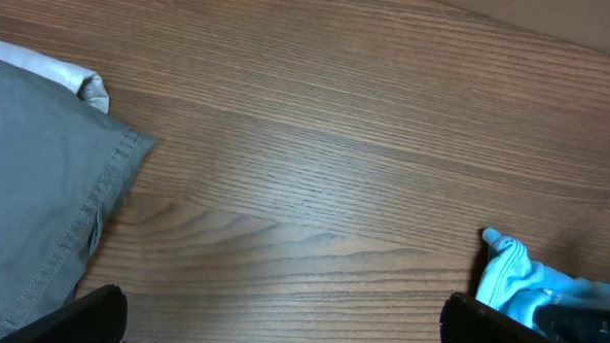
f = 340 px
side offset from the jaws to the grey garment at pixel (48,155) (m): left by 0.155
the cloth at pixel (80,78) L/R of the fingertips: left
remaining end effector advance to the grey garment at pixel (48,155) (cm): 13.2
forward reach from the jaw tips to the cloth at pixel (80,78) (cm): 18.4
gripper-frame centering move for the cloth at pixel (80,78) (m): left by 0.152, up by 0.036
